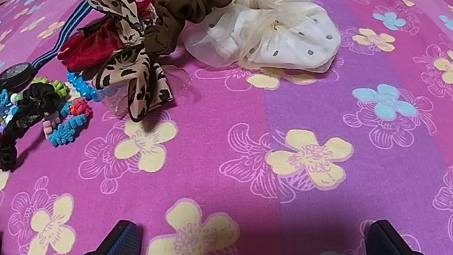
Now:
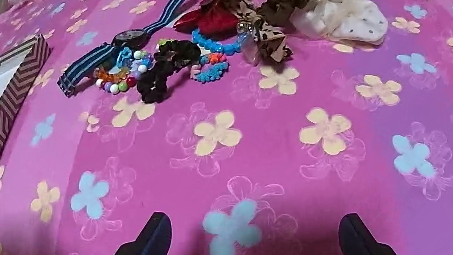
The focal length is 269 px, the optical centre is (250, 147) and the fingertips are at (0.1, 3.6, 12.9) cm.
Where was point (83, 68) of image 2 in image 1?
out of view
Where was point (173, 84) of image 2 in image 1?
[27, 147]
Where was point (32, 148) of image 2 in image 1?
out of view
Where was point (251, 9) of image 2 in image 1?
[135, 29]
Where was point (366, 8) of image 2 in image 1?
[309, 15]
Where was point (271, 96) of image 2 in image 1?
[123, 174]
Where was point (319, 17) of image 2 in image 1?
[229, 34]
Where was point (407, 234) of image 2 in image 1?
out of view
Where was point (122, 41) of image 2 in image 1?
[3, 81]
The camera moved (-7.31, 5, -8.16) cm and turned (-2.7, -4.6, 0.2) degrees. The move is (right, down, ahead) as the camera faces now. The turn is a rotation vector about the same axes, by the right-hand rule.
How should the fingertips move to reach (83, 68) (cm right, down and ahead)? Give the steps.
Same point in image 1: out of view, so can't triangulate
Estimated depth ≈ 23.3 cm
Right of the camera ≈ -17.4 cm
Down from the camera ≈ -8.3 cm
From the fingertips = (right, down, depth) − fingertips = (-17.4, -8.3, 23.3) − (0.1, 3.6, 12.9) = (-17.5, -11.9, 10.4) cm
Between the fingers? no
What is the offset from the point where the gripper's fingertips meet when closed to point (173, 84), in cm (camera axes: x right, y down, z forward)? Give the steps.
Same point in image 1: (27, 147)
Lens distortion: too large to triangulate
Estimated depth ≈ 23.7 cm
Right of the camera ≈ -7.1 cm
Down from the camera ≈ -5.8 cm
From the fingertips = (right, down, depth) − fingertips = (-7.1, -5.8, 23.7) − (0.1, 3.6, 12.9) = (-7.2, -9.4, 10.8) cm
Between the fingers? no
